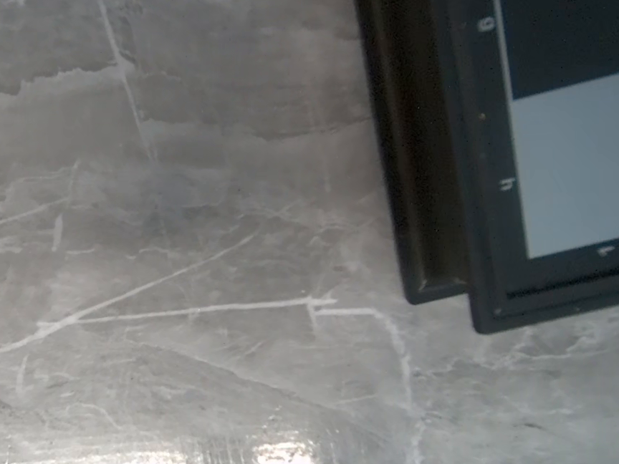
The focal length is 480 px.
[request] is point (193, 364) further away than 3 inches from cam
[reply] yep
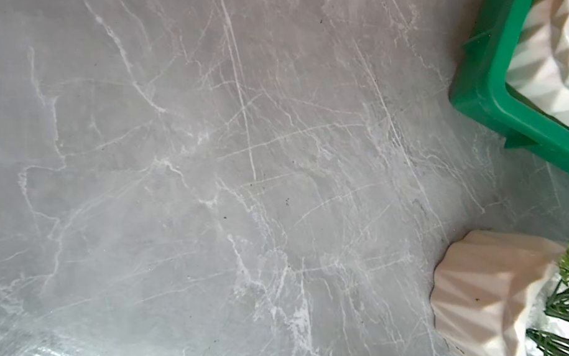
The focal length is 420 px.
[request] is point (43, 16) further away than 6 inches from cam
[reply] yep
